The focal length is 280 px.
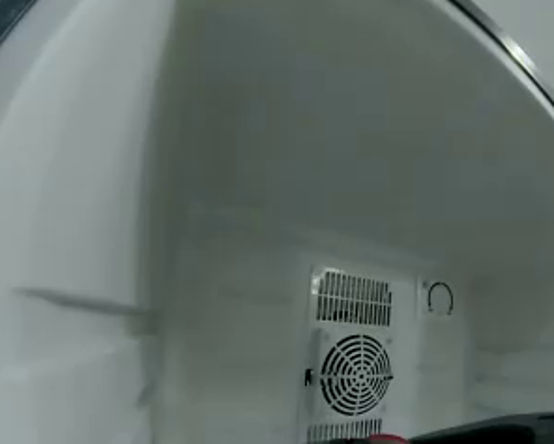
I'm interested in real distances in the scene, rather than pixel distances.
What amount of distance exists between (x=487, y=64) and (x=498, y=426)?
187mm

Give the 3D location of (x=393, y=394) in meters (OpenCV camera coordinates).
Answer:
(0.119, 0.180, 0.241)

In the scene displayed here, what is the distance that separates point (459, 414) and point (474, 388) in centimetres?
4.1

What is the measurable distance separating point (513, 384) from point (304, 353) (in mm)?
247

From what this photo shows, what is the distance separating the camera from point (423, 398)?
0.815ft

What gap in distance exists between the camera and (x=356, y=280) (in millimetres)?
274

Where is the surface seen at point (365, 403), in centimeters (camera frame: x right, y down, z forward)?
(8.2, 17.6, 22.7)

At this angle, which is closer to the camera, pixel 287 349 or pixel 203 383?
pixel 203 383

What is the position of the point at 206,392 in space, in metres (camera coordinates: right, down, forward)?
(-0.064, 0.134, 0.205)

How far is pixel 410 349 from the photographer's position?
0.27m

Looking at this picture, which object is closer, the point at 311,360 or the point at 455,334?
the point at 311,360

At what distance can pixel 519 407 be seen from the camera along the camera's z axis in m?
0.19

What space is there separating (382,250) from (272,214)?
12.1 cm

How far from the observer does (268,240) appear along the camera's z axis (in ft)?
0.86

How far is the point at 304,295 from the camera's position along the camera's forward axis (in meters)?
0.26

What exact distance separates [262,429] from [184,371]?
0.09 metres

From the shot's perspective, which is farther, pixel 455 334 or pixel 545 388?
pixel 455 334

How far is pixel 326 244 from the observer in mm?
275

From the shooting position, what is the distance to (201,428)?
0.19m

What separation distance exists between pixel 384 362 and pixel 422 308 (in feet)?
0.28

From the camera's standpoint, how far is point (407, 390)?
0.25 meters
